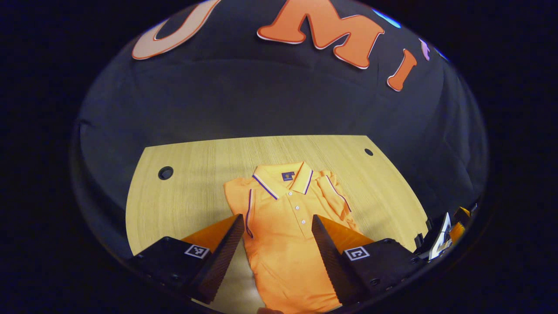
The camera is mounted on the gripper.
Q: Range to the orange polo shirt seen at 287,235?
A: 27.9 cm
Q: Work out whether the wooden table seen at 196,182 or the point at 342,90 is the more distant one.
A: the point at 342,90
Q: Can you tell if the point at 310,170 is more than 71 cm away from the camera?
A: no
